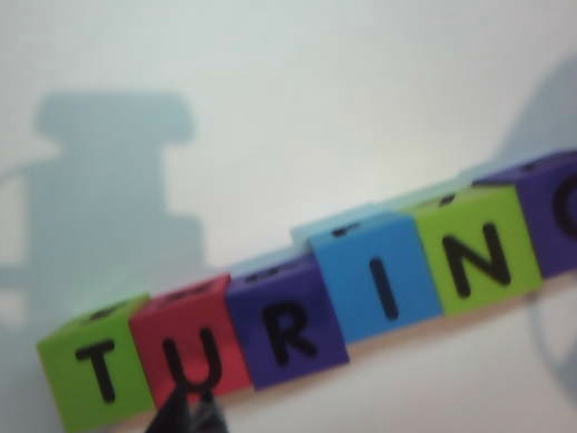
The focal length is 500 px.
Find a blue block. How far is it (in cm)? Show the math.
Pixel: (372, 263)
Edge pixels: (329, 291), (425, 259)
Apparent size = √((425 - 329)² + (291 - 259)²) = 101 px
Actual size ≈ 5.0 cm
Depth = focal length × actual size / apparent size = 500 × 5.0 / 101 = 24.8 cm
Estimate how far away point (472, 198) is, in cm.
25.0
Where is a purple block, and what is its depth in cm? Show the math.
Pixel: (289, 334)
Edge pixels: (238, 337), (331, 307)
Apparent size = √((331 - 238)² + (337 - 307)²) = 98 px
Actual size ≈ 4.9 cm
Depth = focal length × actual size / apparent size = 500 × 4.9 / 98 = 25.0 cm
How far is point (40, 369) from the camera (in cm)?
31.5
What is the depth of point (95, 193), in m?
0.308
